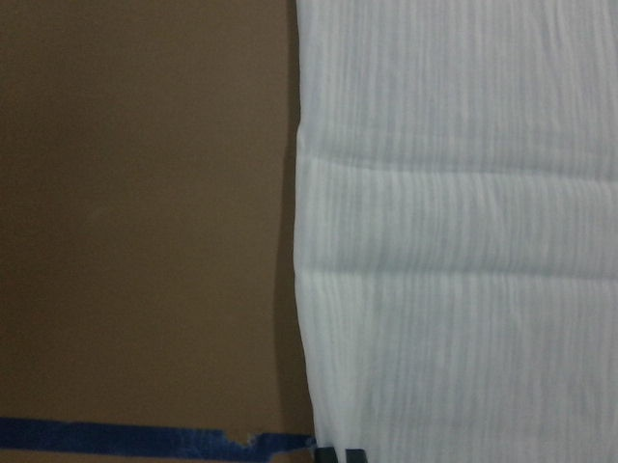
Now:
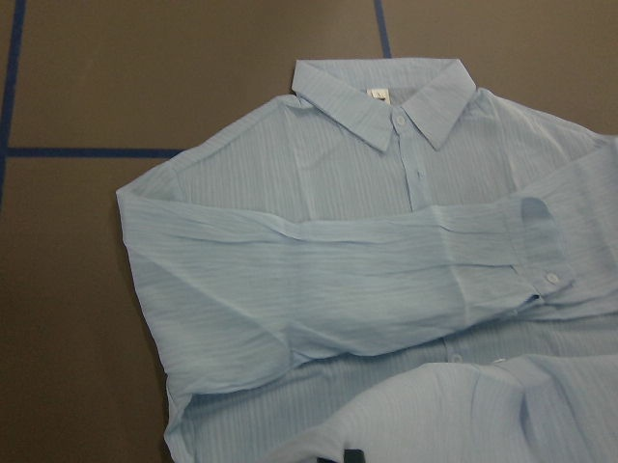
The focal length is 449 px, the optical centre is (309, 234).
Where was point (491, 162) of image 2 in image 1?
out of view
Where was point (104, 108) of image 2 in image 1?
out of view
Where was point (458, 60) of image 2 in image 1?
out of view
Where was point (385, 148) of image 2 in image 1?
out of view
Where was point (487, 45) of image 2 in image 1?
out of view
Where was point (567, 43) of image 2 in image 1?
out of view
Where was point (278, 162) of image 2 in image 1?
out of view
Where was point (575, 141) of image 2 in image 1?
out of view
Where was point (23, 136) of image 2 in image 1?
out of view
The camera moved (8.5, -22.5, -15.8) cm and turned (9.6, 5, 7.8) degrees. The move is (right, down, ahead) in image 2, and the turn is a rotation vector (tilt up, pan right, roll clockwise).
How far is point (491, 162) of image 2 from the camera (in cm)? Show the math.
Same point in image 1: out of view, so can't triangulate
Estimated depth ≈ 49.3 cm
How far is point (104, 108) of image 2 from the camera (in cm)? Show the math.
Same point in image 1: out of view, so can't triangulate
Estimated depth ≈ 45.4 cm
